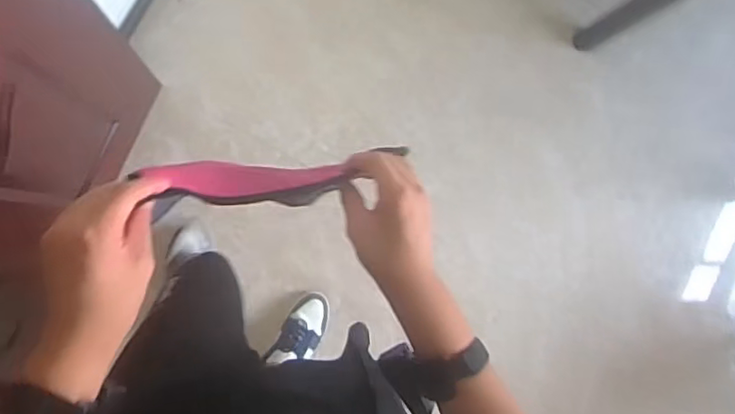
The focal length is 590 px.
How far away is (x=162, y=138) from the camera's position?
1.515m

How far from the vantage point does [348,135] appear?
1.629 meters

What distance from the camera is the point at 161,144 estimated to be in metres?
1.508

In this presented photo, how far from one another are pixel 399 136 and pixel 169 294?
3.111ft

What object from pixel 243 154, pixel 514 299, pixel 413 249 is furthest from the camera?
pixel 514 299

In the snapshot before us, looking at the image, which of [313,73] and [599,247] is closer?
[313,73]

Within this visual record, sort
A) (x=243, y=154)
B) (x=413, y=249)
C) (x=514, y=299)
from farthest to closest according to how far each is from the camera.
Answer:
(x=514, y=299) → (x=243, y=154) → (x=413, y=249)

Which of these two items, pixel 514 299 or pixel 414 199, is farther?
pixel 514 299

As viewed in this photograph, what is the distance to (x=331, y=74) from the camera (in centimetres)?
160.8

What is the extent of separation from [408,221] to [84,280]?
264 mm

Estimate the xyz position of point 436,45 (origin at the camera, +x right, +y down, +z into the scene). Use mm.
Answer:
(195, -458, 1677)

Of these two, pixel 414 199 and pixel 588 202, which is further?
pixel 588 202

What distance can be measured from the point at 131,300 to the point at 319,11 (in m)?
1.271

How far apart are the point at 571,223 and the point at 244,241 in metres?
0.989

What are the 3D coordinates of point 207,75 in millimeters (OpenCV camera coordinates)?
(-427, -350, 1578)

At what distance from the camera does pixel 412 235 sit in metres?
0.524

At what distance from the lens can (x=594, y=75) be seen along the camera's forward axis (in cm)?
179.8

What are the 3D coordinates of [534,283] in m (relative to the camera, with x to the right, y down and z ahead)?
(0.514, 0.235, 1.795)

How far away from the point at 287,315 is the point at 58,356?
3.806ft

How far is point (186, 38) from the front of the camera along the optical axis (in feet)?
5.181

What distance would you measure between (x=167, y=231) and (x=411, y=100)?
2.453 feet

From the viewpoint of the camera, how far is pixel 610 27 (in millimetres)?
1730

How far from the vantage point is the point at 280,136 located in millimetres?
1610
